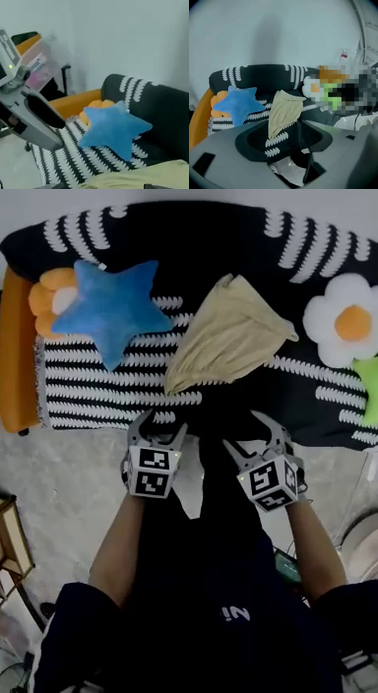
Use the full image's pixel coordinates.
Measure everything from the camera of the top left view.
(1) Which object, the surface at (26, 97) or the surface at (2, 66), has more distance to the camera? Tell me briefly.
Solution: Farther: the surface at (26, 97)
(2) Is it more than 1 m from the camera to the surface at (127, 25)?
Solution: no
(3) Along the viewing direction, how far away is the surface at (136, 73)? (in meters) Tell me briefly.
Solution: Looks like 0.723 m.
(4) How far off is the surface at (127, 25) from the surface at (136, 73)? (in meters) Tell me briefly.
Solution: Somewhere around 0.303 m.
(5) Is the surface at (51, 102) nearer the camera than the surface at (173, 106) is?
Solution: no
